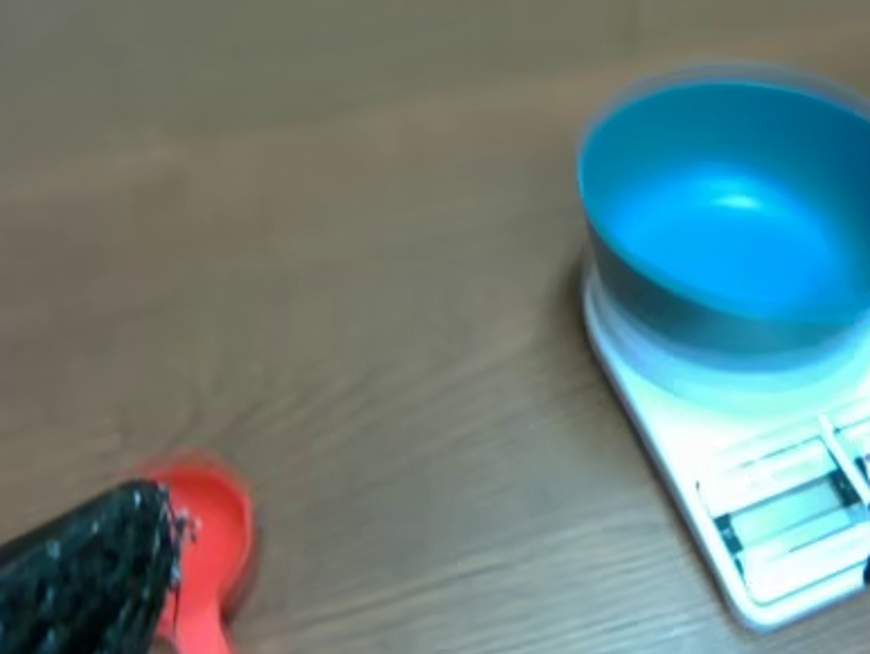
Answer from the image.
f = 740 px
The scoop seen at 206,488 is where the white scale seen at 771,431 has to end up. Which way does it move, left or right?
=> left
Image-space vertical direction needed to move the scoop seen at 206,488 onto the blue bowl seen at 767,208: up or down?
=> up
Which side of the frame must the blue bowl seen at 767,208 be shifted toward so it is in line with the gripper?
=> left
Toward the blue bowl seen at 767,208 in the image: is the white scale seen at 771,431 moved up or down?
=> up
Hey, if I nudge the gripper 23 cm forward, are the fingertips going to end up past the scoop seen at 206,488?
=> yes
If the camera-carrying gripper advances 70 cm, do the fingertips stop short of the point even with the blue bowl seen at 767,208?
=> no
